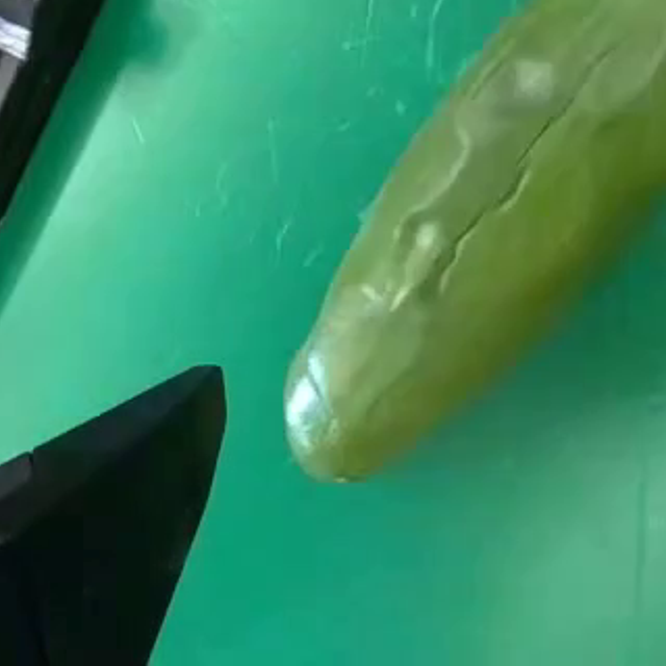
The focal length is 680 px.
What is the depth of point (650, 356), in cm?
15.5
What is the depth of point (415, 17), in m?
0.167
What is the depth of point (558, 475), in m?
0.166
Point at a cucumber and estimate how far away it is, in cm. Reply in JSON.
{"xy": [552, 180], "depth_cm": 12.0}
